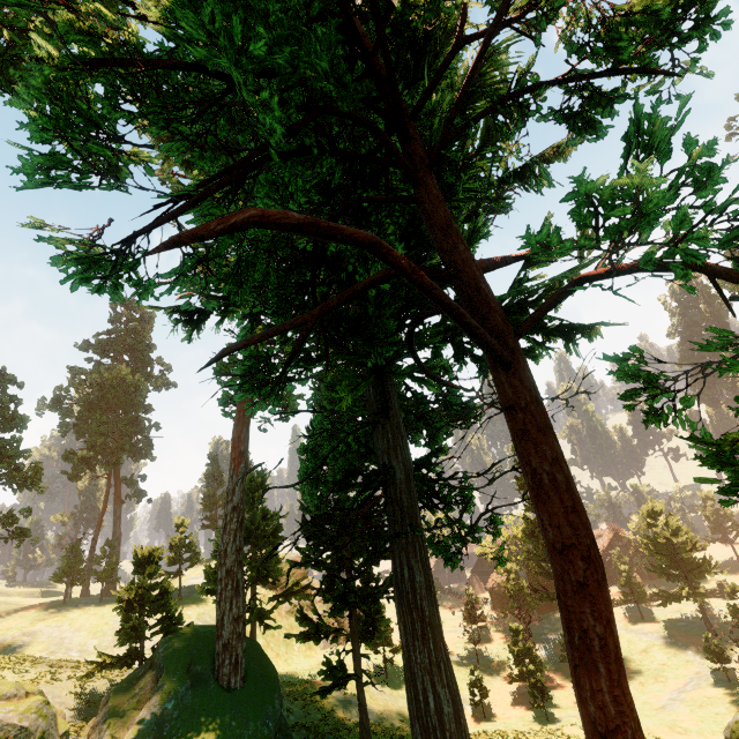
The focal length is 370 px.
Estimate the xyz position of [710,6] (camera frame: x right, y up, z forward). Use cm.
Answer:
(431, 459, 467)

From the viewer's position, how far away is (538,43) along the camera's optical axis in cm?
467

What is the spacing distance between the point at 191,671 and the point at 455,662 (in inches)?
1315

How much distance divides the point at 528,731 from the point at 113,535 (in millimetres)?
48398

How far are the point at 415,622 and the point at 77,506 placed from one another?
87671 mm

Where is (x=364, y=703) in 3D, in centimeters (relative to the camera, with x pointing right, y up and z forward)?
(-31, -1971, 2178)

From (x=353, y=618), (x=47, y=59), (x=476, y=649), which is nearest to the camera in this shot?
(x=47, y=59)

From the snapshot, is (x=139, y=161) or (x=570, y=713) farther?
(x=570, y=713)

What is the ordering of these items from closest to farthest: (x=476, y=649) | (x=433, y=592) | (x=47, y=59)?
(x=47, y=59) → (x=433, y=592) → (x=476, y=649)

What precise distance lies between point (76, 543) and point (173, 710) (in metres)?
33.5

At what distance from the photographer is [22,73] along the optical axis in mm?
6824

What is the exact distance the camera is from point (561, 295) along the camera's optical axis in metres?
3.96

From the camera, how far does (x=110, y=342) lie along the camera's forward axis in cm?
5716

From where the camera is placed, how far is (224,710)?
17.9m

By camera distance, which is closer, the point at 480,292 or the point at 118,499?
the point at 480,292

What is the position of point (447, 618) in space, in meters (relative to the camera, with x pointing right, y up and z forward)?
(12.79, -40.85, 60.66)

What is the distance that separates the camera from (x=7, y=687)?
39.7ft

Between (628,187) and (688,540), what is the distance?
5488cm

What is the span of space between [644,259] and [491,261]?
2293 millimetres

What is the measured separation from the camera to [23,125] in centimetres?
345

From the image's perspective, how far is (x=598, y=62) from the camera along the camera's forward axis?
4.42 meters

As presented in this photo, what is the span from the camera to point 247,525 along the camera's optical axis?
101 ft
